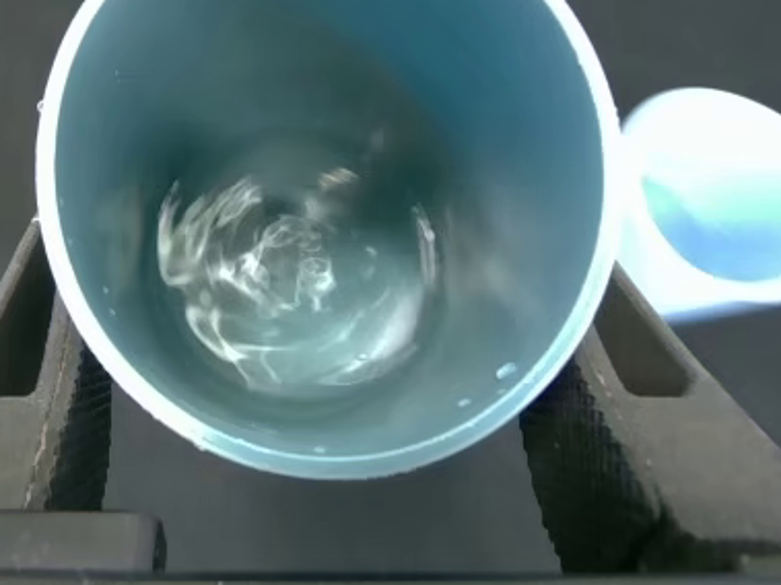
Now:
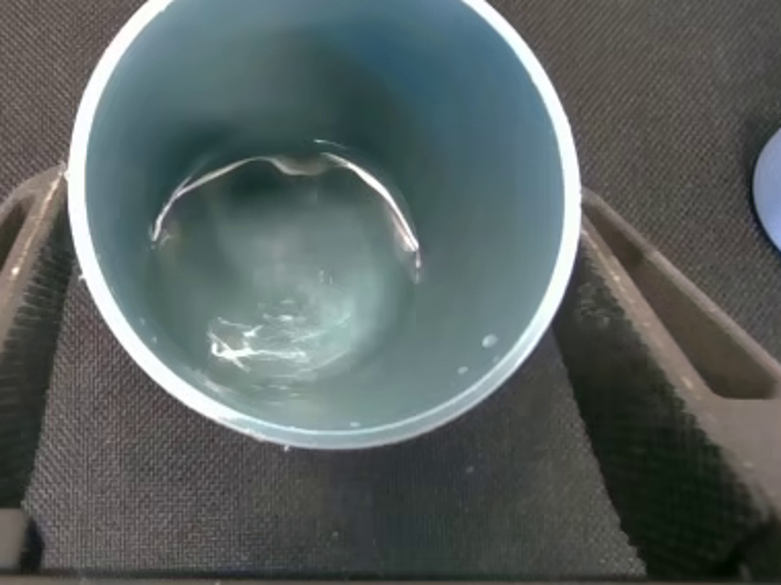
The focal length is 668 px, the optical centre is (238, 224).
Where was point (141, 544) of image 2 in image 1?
[150, 480]
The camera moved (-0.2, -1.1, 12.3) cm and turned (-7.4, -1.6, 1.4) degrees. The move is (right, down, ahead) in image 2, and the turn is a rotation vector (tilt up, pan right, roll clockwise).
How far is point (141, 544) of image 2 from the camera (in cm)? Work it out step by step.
Same point in image 1: (150, 480)
Lens distortion: small
Corrected for the turn = (150, 480) rotated by (7.4, 1.6, -1.4) degrees = (177, 386)
Shift in y = 386 - 544 = -158 px
Pixels from centre = 386 - 224 = 162 px
Depth = (focal length × move down - pixels from centre × move ahead) / shift = (668 × (-1.1) - 162 × 12.3) / (-158) = (-734.8 - 1992.6) / (-158) = -2727.4 / (-158) = 17.3 cm
